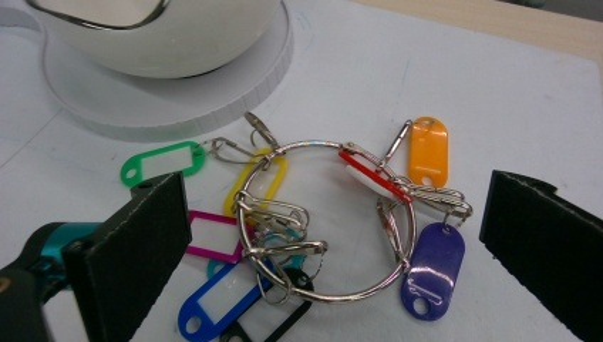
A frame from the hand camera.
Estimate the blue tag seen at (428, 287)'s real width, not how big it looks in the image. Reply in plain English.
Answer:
roughly 2.0 centimetres
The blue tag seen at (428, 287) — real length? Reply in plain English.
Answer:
I'd say 4.6 centimetres.
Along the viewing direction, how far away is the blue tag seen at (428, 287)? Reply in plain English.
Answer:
I'd estimate 14.0 centimetres.
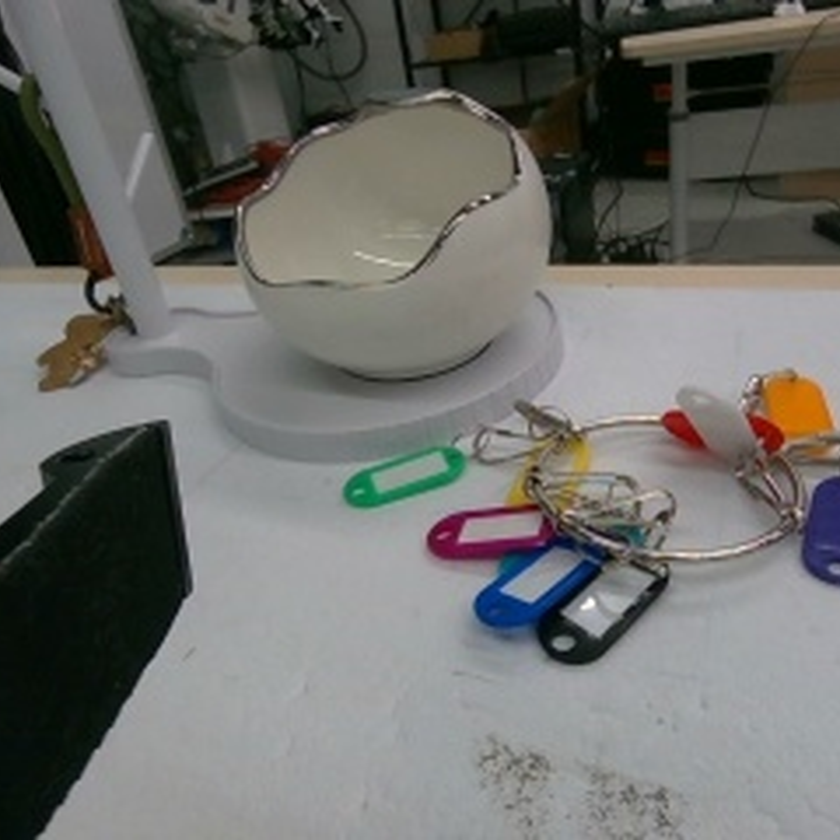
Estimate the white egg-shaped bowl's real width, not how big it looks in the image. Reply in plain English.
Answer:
roughly 12.2 centimetres
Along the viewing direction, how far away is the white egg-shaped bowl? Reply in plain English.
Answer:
I'd estimate 37.3 centimetres.
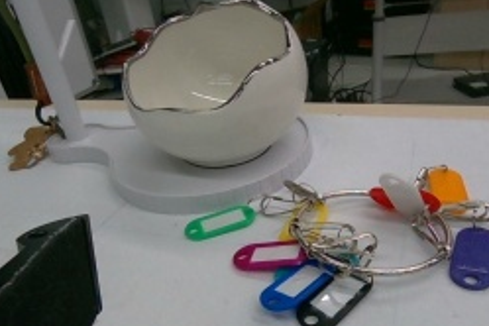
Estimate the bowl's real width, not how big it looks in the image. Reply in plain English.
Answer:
roughly 12.3 centimetres
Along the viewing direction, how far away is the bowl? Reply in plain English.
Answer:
I'd estimate 35.7 centimetres.
